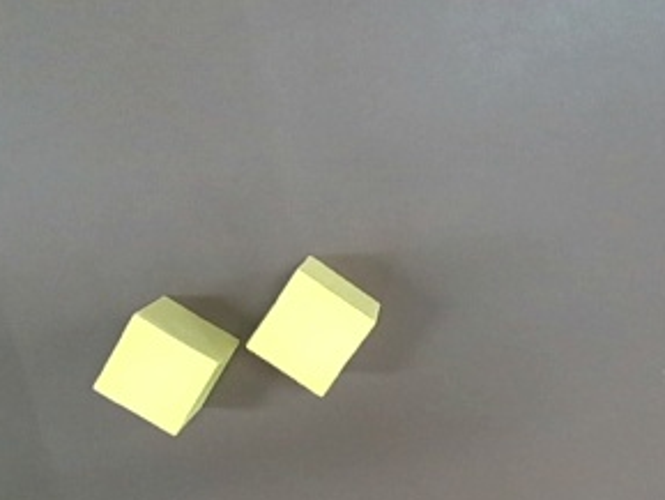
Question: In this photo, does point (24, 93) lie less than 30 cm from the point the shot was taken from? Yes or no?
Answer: No

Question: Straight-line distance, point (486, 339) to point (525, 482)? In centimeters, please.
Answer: 11

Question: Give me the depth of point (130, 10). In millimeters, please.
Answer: 626

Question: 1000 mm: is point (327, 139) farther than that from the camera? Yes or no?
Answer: No

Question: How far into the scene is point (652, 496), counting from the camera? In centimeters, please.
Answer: 62

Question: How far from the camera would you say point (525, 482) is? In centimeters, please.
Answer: 64

